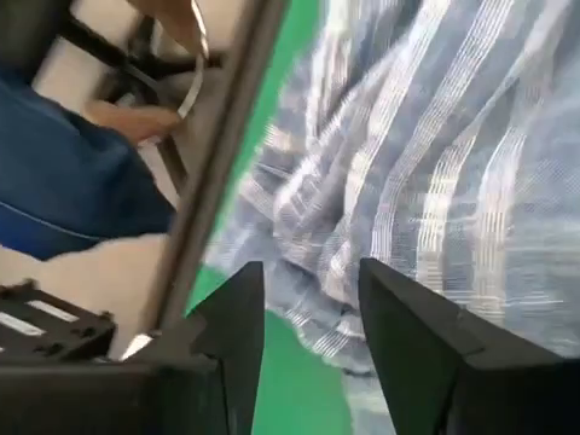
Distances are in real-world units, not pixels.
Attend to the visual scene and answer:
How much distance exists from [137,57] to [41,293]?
2.349 feet

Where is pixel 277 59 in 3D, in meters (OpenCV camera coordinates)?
(-0.006, -0.075, 0.185)

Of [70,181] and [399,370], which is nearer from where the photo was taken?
[399,370]

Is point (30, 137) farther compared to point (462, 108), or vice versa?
point (30, 137)

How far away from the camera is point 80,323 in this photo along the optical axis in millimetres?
364

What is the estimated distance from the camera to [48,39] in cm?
45.8

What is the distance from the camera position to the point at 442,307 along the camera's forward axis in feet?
0.249

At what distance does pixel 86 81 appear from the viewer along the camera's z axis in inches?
37.37

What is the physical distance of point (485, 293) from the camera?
136 mm

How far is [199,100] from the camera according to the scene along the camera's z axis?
3.311ft

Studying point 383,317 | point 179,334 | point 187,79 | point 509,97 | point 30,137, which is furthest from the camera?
point 187,79

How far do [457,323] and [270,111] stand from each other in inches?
5.52

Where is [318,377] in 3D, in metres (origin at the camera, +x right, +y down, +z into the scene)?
(0.013, 0.073, 0.179)

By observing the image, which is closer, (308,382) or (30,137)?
(308,382)

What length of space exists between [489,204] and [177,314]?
0.492 ft

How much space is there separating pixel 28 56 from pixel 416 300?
1.786 feet

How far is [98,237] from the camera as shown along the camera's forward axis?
43.1 cm

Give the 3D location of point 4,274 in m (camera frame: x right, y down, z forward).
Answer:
(-0.946, 0.190, 1.243)

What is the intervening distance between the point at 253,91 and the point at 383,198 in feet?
0.280

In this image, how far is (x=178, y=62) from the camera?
3.109ft

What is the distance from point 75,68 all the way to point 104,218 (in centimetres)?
72.3

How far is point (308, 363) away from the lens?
0.180 meters

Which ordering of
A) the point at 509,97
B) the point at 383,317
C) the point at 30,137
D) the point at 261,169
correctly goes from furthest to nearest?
the point at 30,137 > the point at 261,169 > the point at 509,97 > the point at 383,317
